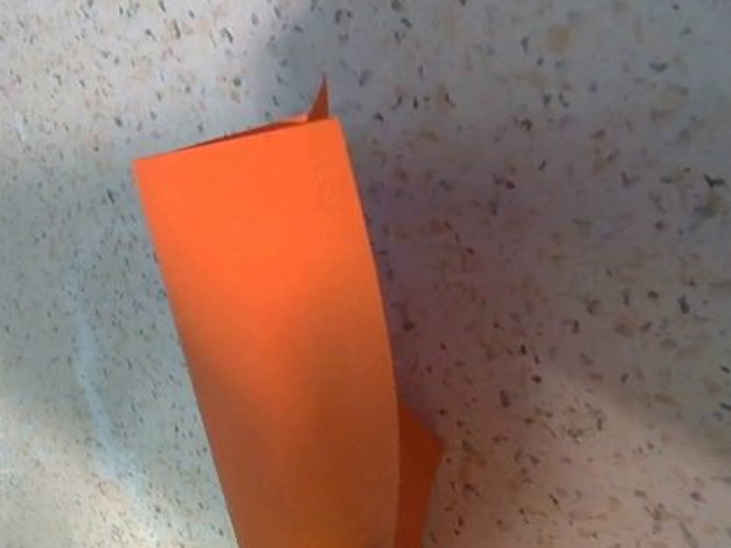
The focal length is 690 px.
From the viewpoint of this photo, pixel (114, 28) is 20.4 cm away.
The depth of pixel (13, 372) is 35.0 cm.
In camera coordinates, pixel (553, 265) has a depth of 11.7 cm.
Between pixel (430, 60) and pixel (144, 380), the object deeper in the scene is pixel (144, 380).
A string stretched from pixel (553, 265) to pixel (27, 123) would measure 22.4 cm.
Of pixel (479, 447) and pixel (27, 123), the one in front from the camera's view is pixel (479, 447).
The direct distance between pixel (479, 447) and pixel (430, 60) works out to 7.5 cm.
